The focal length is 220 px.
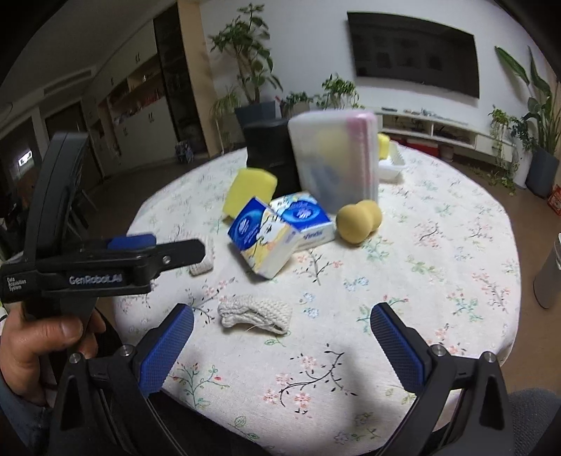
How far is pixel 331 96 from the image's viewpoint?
155.0cm

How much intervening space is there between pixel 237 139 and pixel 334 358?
2601 mm

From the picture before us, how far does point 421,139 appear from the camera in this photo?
1.527 metres

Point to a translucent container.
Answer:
(335, 158)

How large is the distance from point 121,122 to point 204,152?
1959 mm

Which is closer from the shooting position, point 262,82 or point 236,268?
point 236,268

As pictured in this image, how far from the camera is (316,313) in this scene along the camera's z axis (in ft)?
0.531

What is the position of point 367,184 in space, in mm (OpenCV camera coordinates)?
(100, -69, 229)

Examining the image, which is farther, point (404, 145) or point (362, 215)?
point (404, 145)

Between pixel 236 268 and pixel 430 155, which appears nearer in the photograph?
pixel 236 268

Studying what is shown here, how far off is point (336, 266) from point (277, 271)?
0.182 feet

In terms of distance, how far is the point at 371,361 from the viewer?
12.3 cm

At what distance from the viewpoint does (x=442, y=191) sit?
0.277 metres

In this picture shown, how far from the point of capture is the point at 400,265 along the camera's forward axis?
18.5 centimetres

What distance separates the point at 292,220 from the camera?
0.219 meters

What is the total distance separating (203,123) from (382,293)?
2626mm

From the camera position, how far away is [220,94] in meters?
2.053

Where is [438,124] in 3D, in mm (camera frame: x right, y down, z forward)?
(1501, -1140, 1411)
